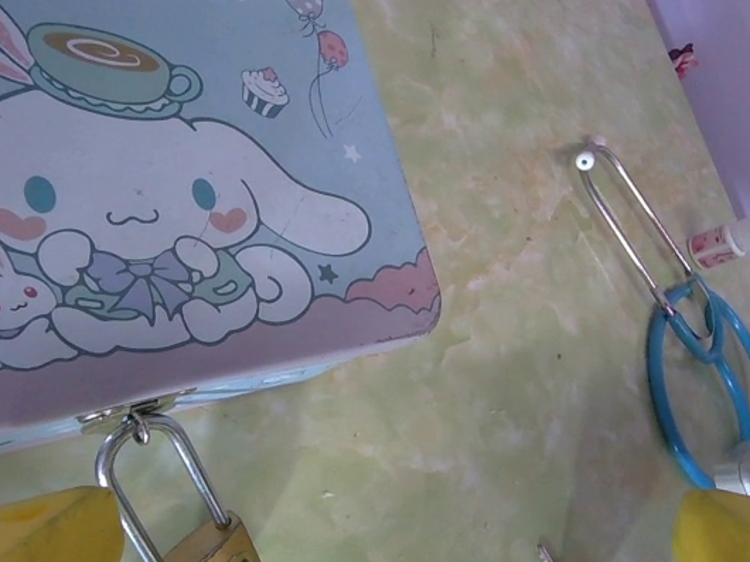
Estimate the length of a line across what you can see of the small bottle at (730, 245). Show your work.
Real size: about 2.8 cm
Edges: (724, 225), (734, 258)
Size in the image = sqrt((734 - 724)^2 + (258 - 225)^2) = 34 px
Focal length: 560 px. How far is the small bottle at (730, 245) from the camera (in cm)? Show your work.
Depth = focal length * real size / size in the image = 560 * 2.8 / 34 = 46.1 cm
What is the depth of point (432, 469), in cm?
24.1
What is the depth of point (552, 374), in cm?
30.8
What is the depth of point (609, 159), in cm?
40.7
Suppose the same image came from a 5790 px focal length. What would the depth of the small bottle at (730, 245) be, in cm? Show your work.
Depth = focal length * real size / size in the image = 5790 * 2.8 / 34 = 476.8 cm
